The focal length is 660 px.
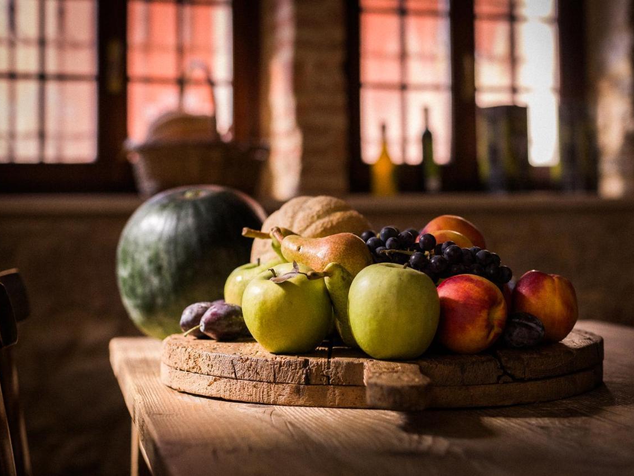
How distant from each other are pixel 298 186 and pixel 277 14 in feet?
2.63

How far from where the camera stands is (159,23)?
2996mm

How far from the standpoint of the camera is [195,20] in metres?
3.05

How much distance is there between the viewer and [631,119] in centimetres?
316

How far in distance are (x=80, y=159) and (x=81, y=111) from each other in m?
0.21

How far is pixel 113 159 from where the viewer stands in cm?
295

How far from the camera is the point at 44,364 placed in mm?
2552

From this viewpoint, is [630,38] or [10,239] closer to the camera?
[10,239]

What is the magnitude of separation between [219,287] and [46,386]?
5.11 feet

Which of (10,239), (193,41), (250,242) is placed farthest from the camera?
(193,41)

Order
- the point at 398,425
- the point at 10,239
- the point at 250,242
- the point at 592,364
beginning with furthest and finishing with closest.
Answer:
the point at 10,239 → the point at 250,242 → the point at 592,364 → the point at 398,425

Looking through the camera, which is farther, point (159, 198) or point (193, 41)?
point (193, 41)

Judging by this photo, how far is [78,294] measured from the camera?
257 cm

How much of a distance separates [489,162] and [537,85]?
63cm

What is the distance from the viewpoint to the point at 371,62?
323 cm

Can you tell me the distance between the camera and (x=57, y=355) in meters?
2.57

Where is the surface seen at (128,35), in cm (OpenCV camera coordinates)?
(-84, -90, 298)

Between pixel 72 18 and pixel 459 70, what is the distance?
1825 mm

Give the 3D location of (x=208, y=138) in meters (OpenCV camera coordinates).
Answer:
(-0.38, -0.35, 2.30)

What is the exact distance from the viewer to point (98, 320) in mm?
2603

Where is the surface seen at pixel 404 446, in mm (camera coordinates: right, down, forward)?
(87, 206, 651)

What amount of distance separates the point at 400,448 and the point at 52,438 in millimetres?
2270

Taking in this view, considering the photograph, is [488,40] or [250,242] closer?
[250,242]
